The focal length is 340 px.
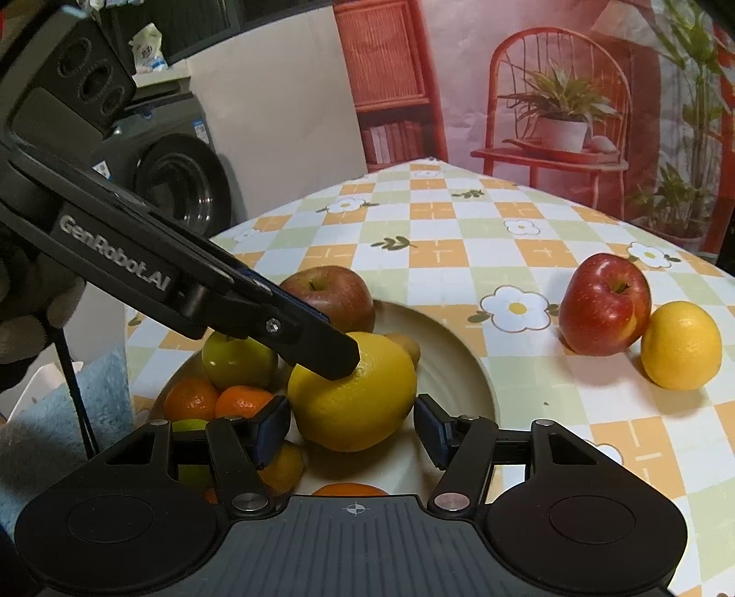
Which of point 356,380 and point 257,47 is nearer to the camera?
point 356,380

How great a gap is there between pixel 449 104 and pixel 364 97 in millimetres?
202

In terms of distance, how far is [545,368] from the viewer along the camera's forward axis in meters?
0.19

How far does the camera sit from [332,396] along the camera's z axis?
12.7 cm

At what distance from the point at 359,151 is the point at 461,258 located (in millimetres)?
914

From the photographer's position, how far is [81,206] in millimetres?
58

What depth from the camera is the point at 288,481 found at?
0.484 ft

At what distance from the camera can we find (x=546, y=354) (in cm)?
19.5

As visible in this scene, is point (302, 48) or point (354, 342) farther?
point (302, 48)

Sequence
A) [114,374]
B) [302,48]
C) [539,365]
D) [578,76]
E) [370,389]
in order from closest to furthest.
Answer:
[370,389]
[539,365]
[114,374]
[578,76]
[302,48]

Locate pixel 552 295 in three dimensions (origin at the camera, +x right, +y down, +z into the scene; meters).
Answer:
(0.157, -0.020, 0.237)

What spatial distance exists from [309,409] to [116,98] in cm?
17.6

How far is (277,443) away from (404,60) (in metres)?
0.83

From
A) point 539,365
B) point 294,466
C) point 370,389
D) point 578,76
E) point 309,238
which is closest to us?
point 370,389

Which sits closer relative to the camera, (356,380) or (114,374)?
(356,380)

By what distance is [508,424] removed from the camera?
0.16 metres

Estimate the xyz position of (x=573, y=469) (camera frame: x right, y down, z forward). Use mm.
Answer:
(49, 32, 58)

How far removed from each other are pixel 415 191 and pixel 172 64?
1.26m

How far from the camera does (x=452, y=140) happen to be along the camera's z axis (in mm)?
723

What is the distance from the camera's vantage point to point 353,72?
2.161 feet

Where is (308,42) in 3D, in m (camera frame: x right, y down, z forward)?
(-0.143, -0.905, 0.833)

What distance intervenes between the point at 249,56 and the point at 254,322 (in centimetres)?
125.2

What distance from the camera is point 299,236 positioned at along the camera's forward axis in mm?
396
